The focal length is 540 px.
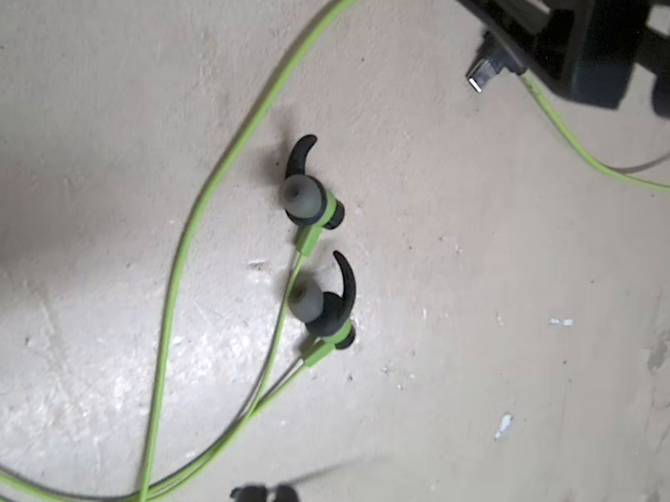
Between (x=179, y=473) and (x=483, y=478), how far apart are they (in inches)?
5.26

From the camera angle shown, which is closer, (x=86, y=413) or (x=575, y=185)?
(x=86, y=413)

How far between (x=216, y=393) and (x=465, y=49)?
0.14 metres

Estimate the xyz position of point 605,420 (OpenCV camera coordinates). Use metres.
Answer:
(0.126, 0.074, 0.275)

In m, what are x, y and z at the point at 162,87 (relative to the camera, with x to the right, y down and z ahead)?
(-0.048, -0.042, 0.140)

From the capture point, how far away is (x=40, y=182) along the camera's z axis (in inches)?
5.13

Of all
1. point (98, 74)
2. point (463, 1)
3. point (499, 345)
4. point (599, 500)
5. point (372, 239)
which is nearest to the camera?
point (98, 74)

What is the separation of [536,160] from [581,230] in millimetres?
42

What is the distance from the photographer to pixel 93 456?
5.99 inches

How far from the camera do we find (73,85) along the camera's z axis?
0.424 feet

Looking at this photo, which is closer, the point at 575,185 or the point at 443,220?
the point at 443,220

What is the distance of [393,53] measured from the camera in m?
0.17

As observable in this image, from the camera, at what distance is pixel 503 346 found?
22.9 cm

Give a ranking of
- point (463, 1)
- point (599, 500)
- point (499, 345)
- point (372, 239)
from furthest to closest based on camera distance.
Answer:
point (599, 500)
point (499, 345)
point (372, 239)
point (463, 1)

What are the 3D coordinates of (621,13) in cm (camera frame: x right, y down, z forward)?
(6.0, -4.8, 11.8)

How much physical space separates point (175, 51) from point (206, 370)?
0.09 metres

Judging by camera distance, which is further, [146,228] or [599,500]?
[599,500]

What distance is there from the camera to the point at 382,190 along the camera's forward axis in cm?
18.3

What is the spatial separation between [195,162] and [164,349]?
5.2 cm

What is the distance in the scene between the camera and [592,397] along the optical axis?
26.6 cm

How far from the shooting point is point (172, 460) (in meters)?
0.17

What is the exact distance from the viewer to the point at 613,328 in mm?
263

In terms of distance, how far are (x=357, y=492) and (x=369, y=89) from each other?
0.445ft
